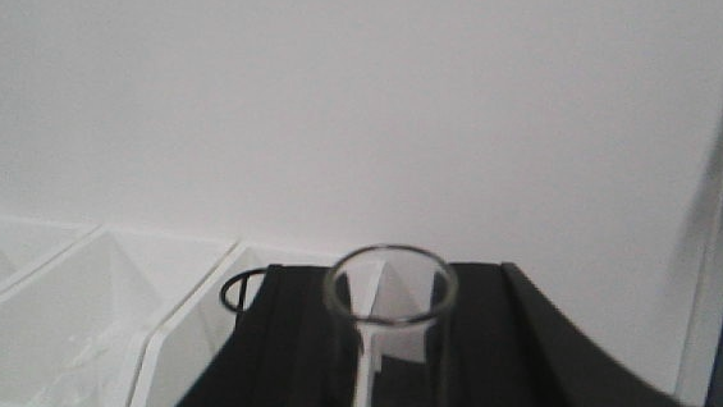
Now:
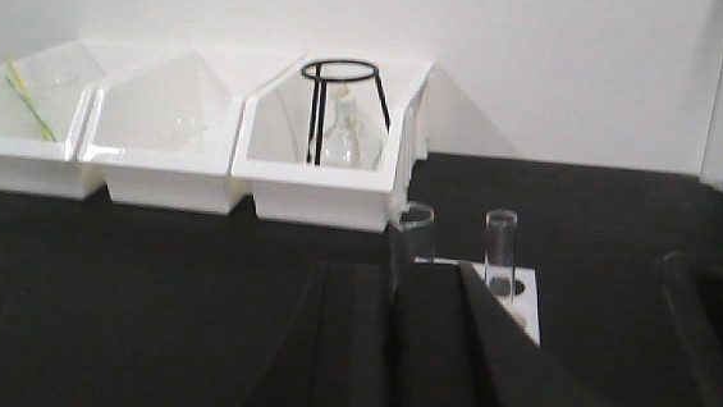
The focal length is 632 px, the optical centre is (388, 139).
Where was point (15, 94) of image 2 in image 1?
out of view
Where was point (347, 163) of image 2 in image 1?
hidden
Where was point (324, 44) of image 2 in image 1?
[259, 229]
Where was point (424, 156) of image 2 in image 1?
hidden
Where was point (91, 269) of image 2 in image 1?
out of view
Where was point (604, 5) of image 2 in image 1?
[569, 210]
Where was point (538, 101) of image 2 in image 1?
hidden
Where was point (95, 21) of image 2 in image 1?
out of view
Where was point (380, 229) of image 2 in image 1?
out of view
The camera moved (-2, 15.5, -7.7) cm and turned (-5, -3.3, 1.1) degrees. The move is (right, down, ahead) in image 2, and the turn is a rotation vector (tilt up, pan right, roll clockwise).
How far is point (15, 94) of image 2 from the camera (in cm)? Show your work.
In image 1: out of view, so can't triangulate
Depth by eye ≈ 70.1 cm
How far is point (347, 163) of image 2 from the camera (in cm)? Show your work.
In image 1: hidden, so can't triangulate
Depth by eye ≈ 64.4 cm
